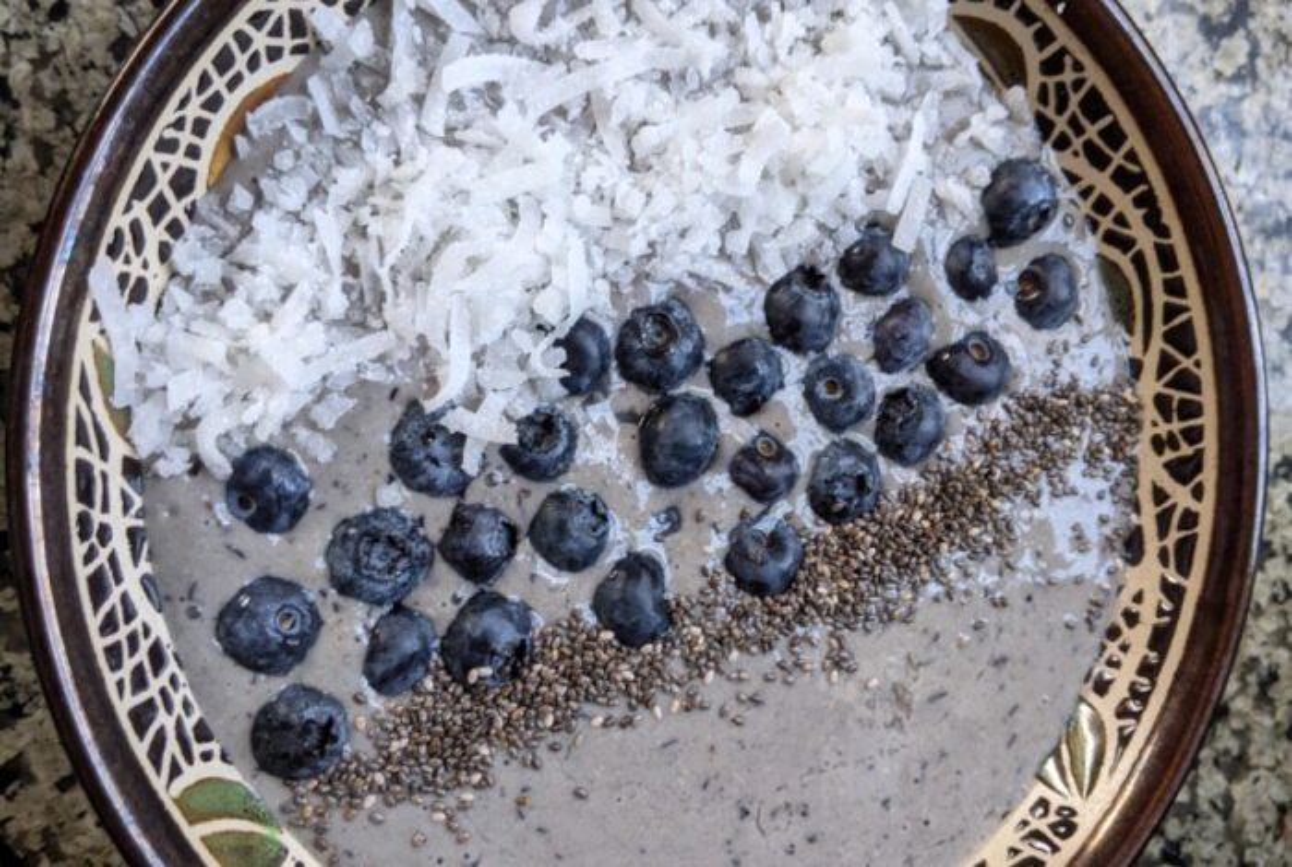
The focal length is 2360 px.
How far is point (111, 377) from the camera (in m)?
0.338
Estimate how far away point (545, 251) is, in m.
0.341
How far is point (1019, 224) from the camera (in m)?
0.359
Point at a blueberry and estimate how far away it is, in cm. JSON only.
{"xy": [268, 626], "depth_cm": 34.3}
